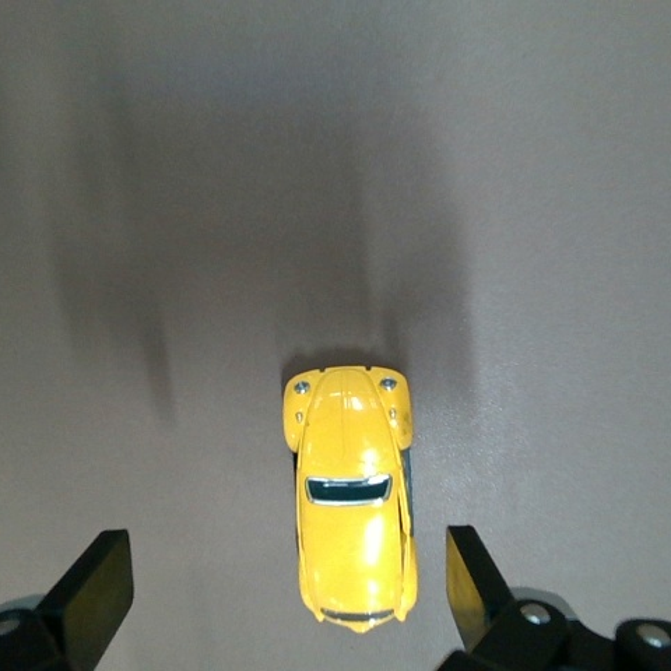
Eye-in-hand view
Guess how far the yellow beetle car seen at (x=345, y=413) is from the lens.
18.0 centimeters
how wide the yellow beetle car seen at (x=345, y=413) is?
3.8 centimeters
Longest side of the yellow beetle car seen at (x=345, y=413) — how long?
9.2 centimeters
